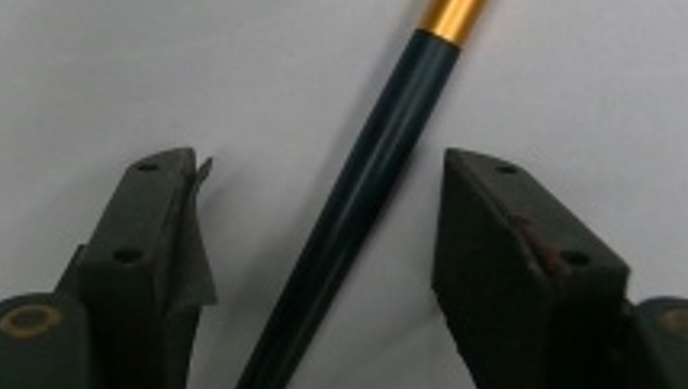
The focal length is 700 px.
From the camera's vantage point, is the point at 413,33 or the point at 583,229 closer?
the point at 583,229

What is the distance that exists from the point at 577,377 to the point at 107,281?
48mm

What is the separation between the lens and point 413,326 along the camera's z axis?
4.50 inches

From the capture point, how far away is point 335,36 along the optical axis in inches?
4.24

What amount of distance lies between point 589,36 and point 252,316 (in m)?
0.068

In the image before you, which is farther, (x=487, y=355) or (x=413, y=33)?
(x=413, y=33)

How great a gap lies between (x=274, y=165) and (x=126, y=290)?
45 millimetres

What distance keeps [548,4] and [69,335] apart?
0.084 meters

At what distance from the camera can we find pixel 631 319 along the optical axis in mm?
72

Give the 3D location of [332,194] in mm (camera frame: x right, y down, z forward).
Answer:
(-2, 0, 106)

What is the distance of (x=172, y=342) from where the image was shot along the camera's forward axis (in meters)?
0.076

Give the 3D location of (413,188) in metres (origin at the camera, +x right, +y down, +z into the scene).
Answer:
(0.010, -0.001, 0.112)

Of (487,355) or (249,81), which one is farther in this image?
(249,81)

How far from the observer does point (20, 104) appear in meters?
0.105

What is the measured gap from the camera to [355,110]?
0.359 ft

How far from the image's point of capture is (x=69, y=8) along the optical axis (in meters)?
0.104

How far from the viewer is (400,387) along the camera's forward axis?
11.5 centimetres

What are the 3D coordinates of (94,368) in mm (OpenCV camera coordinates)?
(-24, 17, 64)

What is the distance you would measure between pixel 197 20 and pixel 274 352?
5.3 centimetres

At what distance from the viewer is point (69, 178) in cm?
10.7

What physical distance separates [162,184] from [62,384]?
0.031 m
